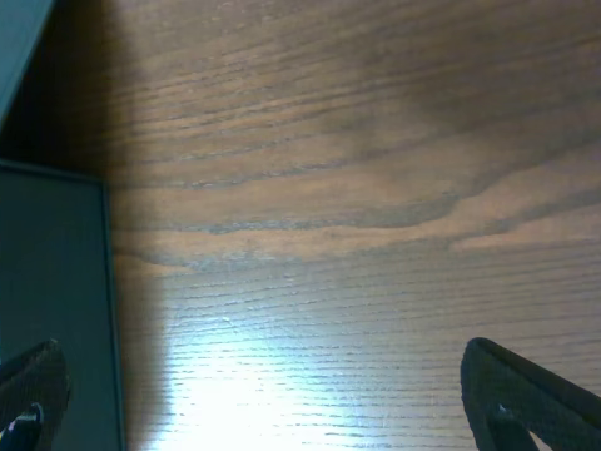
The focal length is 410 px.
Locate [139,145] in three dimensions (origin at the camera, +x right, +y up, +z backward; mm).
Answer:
(-97, 48, -235)

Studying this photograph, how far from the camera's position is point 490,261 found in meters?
0.20

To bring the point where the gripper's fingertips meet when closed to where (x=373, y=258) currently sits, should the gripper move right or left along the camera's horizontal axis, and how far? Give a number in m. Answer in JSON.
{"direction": "right", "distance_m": 0.047}

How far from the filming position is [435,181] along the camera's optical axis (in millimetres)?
208

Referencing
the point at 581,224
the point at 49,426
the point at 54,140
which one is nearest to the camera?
the point at 49,426

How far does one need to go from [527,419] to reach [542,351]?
152 millimetres

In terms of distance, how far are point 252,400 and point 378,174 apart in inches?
5.53

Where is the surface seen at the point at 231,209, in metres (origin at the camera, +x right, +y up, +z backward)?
(-0.039, 0.009, -0.225)

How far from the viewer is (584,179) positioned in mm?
197

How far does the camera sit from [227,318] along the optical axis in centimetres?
22.7

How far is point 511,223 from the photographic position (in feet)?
0.66

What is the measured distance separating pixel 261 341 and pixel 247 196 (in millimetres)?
81

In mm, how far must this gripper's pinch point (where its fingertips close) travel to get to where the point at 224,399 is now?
151

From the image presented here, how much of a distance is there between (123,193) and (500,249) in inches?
8.14

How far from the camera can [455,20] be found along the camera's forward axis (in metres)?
0.20

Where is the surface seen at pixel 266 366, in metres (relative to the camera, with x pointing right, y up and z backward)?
(-0.019, -0.078, -0.223)

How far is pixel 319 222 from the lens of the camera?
21.7cm

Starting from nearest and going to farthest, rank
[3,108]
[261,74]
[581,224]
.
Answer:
1. [3,108]
2. [581,224]
3. [261,74]

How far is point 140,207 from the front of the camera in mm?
235

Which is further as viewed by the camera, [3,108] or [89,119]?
[89,119]

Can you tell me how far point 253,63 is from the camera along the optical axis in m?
0.22

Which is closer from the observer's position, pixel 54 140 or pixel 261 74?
pixel 261 74

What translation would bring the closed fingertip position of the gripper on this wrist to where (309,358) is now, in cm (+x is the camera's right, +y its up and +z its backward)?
(1.5, -3.7, -12.5)

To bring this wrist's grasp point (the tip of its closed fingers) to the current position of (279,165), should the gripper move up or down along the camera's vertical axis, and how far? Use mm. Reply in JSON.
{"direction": "up", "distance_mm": 67}

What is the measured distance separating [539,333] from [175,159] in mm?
206

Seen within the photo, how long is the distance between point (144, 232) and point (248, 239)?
6.5 cm
